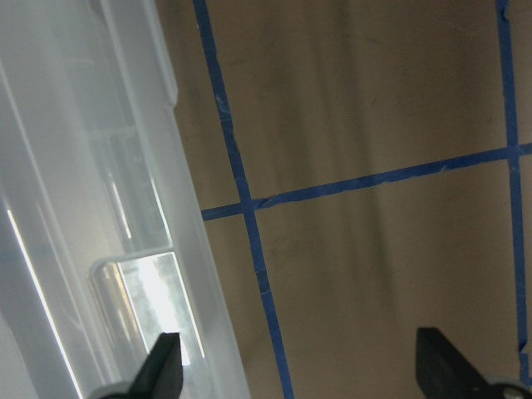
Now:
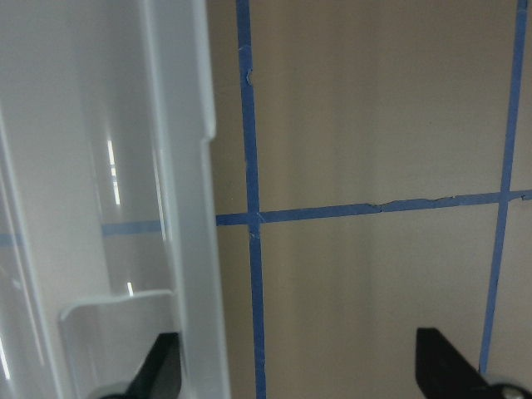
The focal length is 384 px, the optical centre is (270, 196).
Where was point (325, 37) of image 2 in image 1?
out of view
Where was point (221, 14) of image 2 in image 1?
out of view
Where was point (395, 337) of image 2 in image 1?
out of view
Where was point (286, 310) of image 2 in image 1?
out of view
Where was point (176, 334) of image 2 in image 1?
on the gripper
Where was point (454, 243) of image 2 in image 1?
out of view
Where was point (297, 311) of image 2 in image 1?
out of view
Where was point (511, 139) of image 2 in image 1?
out of view
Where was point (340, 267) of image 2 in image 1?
out of view
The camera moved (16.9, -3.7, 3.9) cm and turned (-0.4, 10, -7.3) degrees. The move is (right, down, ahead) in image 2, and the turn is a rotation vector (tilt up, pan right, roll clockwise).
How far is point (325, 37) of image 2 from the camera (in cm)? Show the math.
In image 1: out of view, so can't triangulate
Estimated depth: about 30.1 cm
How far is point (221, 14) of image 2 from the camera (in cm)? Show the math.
In image 1: out of view, so can't triangulate
Estimated depth: about 28.4 cm
